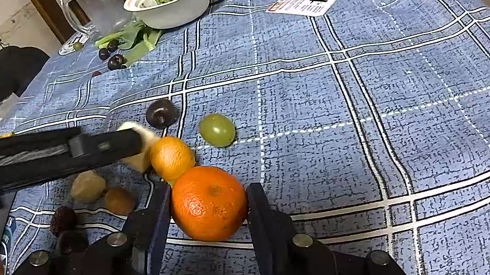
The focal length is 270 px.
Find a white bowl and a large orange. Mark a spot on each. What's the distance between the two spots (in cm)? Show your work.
White bowl: pixel (179, 12), depth ≈ 35.6 cm
Large orange: pixel (208, 200), depth ≈ 10.6 cm
Gap across the image ≈ 19.1 cm
Depth gap = 35.6 - 10.6 = 25.0 cm
Straight-line distance = sqrt(gap across the image^2 + depth gap^2) = sqrt(19.1^2 + 25.0^2) = 31.5 cm
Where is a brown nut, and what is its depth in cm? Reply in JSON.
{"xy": [119, 200], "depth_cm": 17.9}
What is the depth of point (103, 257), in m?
0.069
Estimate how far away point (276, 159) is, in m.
0.170
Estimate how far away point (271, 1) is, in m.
0.342
